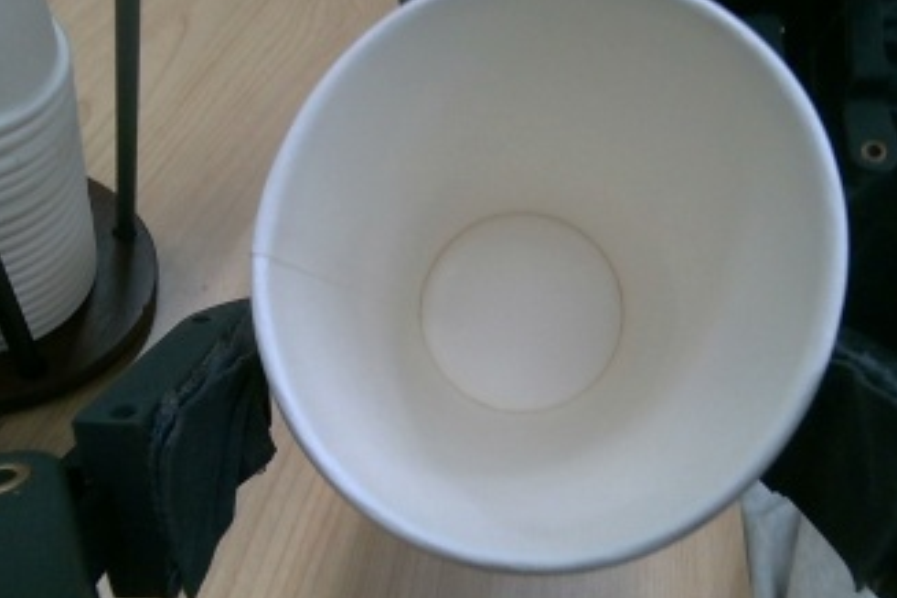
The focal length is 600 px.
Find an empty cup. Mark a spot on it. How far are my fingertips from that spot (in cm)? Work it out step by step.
Where the fingertips would meet: at (492, 334), depth ≈ 11.2 cm
Empty cup: at (544, 311), depth ≈ 11.9 cm
Ahead = object depth − fingertip depth = 11.9 − 11.2 = 0.7 cm
Right of the fingertips ≈ 1.1 cm
Down from the fingertips ≈ -0.4 cm
Straight-line distance = √(ahead² + right² + down²) = √(0.7² + 1.1² + (-0.4)²) = 1.4 cm
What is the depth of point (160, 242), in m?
0.247
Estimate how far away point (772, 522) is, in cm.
26.5
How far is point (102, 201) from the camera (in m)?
0.234
